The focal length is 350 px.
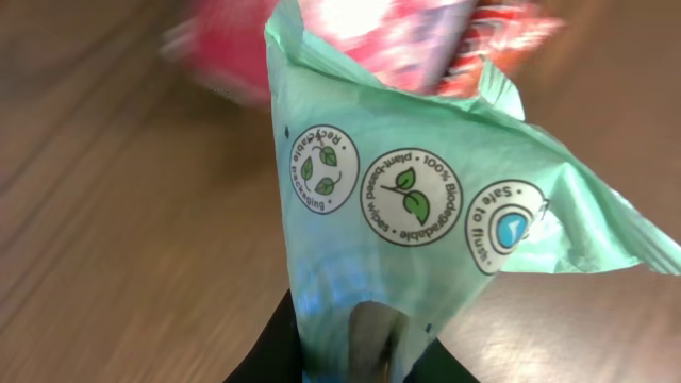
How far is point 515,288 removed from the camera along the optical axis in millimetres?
232

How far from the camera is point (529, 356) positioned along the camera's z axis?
0.235 meters

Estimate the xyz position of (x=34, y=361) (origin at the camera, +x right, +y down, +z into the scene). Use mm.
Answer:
(-187, 106, 212)

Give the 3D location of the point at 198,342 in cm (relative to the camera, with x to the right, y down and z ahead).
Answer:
(-8.9, 9.7, 21.9)

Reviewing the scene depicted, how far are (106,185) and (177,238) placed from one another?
54 millimetres

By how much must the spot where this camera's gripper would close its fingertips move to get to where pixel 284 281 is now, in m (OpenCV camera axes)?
(-0.034, 0.024, 0.127)

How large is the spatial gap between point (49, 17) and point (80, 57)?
2.9 centimetres

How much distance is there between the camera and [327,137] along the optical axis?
68 mm

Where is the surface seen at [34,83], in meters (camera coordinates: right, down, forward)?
(-0.182, -0.064, 0.205)

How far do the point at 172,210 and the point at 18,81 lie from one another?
0.386 ft

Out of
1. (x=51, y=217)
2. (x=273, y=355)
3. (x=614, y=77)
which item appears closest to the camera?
(x=273, y=355)

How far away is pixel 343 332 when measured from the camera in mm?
62

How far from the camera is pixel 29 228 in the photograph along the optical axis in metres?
0.209

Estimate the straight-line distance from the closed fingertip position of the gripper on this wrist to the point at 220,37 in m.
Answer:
0.136

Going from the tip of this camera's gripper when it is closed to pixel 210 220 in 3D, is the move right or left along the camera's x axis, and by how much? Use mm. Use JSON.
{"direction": "left", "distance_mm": 80}

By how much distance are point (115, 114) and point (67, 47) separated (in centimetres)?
4.8

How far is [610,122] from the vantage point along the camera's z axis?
0.760 feet

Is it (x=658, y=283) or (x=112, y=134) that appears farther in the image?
(x=658, y=283)

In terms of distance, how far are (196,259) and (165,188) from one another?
1.88 inches

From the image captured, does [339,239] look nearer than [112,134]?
Yes

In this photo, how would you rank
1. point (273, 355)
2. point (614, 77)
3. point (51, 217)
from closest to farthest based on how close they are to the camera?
point (273, 355) < point (51, 217) < point (614, 77)

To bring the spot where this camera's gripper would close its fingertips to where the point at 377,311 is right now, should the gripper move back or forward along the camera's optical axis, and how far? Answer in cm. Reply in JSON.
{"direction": "back", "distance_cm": 3.5}

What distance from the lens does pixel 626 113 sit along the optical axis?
0.232 m

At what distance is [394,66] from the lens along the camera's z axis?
0.156 m

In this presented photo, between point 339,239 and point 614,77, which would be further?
point 614,77

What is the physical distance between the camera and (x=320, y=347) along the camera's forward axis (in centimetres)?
6.4

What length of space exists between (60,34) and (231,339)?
0.214 meters
